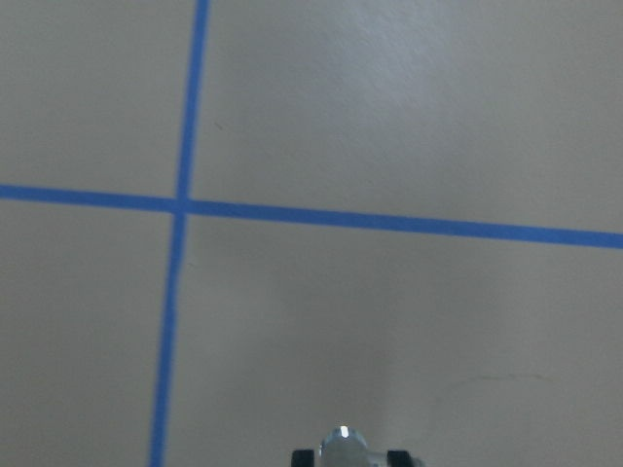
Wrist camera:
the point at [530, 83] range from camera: 0.308 meters
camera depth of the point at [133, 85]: 0.321 meters
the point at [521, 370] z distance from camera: 0.288 meters
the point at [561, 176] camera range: 0.300 meters
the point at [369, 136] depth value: 0.309 meters
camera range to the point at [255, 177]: 0.309 meters
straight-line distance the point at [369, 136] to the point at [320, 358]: 0.153 meters
